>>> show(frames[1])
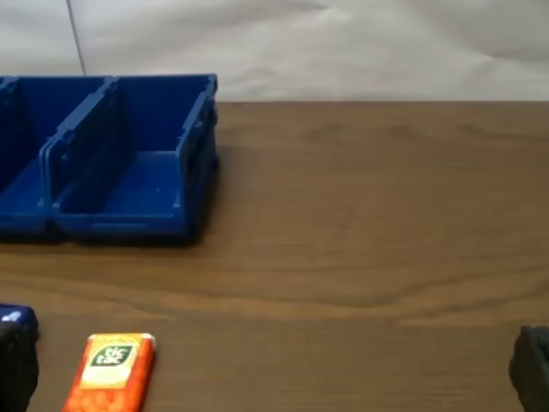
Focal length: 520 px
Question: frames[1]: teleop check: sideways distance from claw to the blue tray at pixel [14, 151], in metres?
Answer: Left by 0.247 m.

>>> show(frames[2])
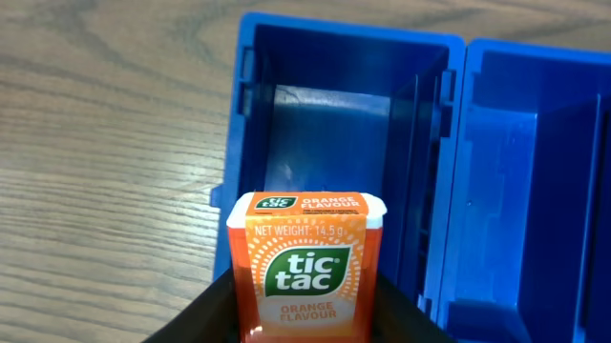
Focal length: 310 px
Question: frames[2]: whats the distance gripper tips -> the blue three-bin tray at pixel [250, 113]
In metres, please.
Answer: Approximately 0.080 m.

